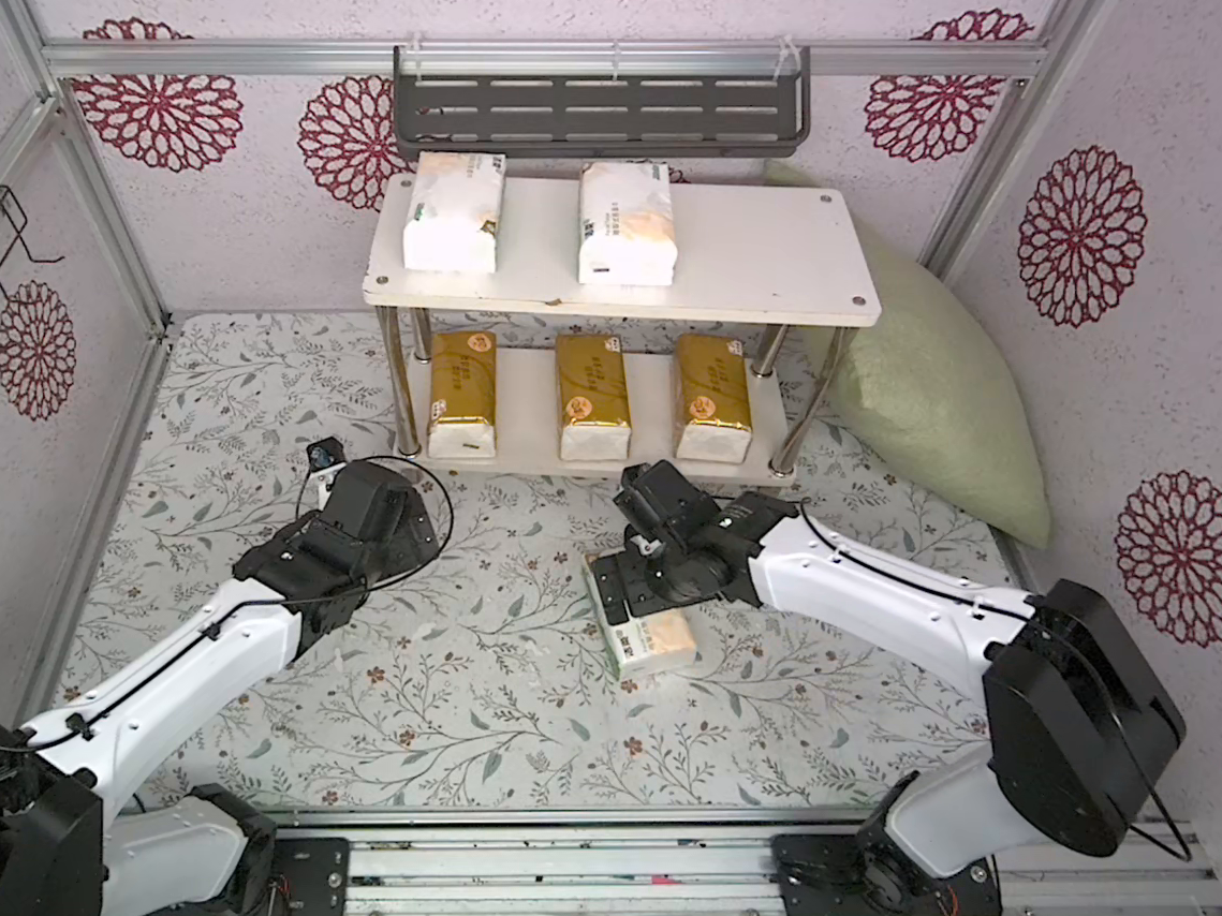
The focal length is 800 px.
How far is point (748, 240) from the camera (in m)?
0.828
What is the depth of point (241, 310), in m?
1.263
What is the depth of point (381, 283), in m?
0.787
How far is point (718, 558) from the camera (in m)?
0.625
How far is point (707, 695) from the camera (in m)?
0.871
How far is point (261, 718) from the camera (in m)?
0.858
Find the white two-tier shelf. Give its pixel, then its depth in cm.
(720, 370), 98.6 cm
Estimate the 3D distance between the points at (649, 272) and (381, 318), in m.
0.271
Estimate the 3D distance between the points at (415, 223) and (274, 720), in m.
0.545
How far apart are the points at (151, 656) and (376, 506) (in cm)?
20.8
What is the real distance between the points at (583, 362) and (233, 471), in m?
0.483
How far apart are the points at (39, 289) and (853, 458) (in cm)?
106.6
